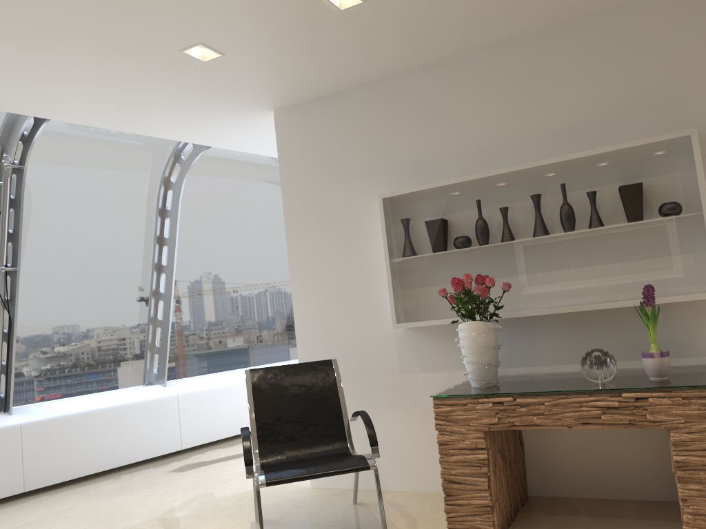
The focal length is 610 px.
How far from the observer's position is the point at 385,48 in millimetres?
3903

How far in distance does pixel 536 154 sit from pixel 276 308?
484 centimetres

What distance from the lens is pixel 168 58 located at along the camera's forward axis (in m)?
3.71

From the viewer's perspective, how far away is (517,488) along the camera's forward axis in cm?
357

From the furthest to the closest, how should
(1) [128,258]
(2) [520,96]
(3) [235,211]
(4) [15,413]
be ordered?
(3) [235,211]
(1) [128,258]
(4) [15,413]
(2) [520,96]

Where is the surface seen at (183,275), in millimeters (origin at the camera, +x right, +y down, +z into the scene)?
(-1899, 128, 6858)

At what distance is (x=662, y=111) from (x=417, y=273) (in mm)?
1727

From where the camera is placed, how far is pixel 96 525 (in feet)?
13.7

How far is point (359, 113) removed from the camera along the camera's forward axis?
4453 millimetres

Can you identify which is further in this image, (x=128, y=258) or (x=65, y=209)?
(x=128, y=258)

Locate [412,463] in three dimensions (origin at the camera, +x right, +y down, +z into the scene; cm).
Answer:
(41, 136, 418)

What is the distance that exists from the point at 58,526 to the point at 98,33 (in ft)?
10.8

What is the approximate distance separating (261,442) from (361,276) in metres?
1.35

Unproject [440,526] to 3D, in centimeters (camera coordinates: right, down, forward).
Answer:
(49, 148, 345)

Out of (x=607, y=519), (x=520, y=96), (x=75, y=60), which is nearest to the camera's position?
(x=607, y=519)

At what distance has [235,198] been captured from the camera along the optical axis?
7.22m

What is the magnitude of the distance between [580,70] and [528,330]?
1631mm

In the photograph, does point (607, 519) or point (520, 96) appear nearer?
point (607, 519)

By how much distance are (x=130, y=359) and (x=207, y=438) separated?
3.89ft

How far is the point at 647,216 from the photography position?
3.39 metres

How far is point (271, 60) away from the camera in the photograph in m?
3.89

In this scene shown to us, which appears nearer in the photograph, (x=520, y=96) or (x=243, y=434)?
(x=243, y=434)

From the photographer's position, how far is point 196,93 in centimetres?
430
